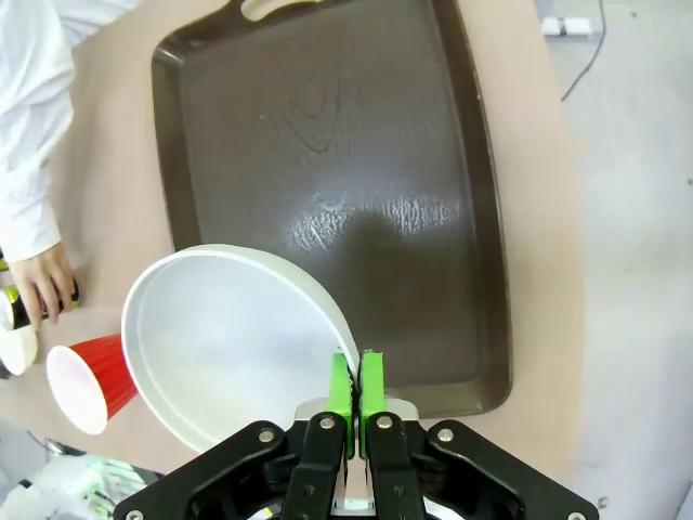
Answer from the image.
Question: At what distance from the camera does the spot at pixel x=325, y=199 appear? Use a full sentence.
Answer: From where the picture was taken, the spot at pixel x=325, y=199 is about 327 mm away.

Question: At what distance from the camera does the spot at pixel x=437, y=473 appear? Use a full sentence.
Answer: From where the picture was taken, the spot at pixel x=437, y=473 is about 93 mm away.

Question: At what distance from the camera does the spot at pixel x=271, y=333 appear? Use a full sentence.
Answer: From where the picture was taken, the spot at pixel x=271, y=333 is about 168 mm away.

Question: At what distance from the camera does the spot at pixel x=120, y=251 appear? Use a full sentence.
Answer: From where the picture was taken, the spot at pixel x=120, y=251 is about 394 mm away.

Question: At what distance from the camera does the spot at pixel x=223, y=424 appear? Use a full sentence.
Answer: From where the picture was taken, the spot at pixel x=223, y=424 is about 182 mm away.

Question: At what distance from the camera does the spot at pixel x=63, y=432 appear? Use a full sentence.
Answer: From where the picture was taken, the spot at pixel x=63, y=432 is about 509 mm away.

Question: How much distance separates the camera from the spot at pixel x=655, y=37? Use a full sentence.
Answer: The spot at pixel x=655, y=37 appears at a camera distance of 877 mm.

